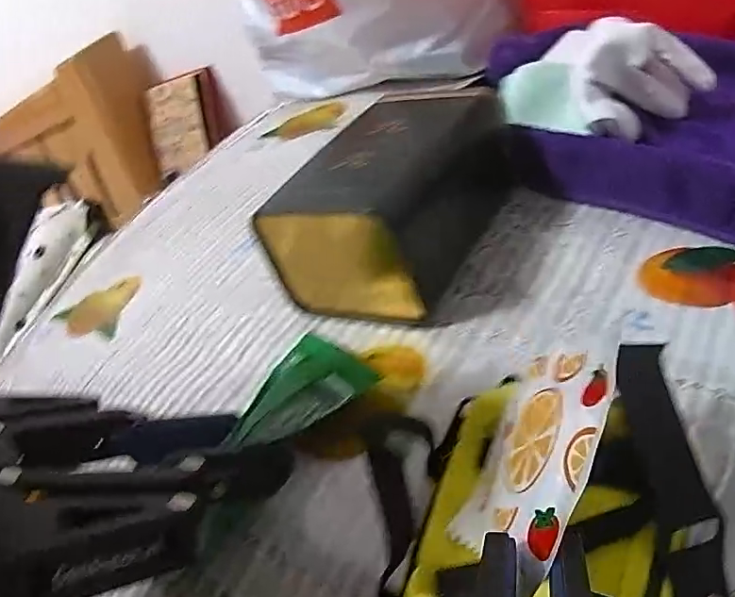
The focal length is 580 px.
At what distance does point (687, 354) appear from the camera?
19.8 centimetres

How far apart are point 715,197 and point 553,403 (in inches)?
6.54

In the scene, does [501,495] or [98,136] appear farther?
[98,136]

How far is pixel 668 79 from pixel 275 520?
1.079 feet

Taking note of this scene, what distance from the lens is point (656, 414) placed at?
0.496ft

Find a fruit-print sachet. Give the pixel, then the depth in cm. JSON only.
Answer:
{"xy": [544, 441], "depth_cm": 12.9}

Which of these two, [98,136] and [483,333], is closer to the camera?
[483,333]

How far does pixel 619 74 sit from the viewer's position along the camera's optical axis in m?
0.30

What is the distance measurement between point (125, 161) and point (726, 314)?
3.192ft

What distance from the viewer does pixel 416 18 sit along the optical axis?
1.490 feet

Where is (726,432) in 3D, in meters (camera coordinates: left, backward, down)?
(-0.121, -0.166, 0.044)

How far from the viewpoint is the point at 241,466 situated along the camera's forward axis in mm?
196

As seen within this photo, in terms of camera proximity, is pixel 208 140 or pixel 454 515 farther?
pixel 208 140

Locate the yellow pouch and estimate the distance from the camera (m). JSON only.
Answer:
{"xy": [434, 531], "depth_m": 0.153}

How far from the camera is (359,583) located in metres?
0.17

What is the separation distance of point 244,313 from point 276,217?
0.08 m

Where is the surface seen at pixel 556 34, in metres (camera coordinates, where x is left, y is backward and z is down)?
(-0.139, -0.430, -0.224)

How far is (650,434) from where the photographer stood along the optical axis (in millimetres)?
147

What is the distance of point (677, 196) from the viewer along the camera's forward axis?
0.25 metres
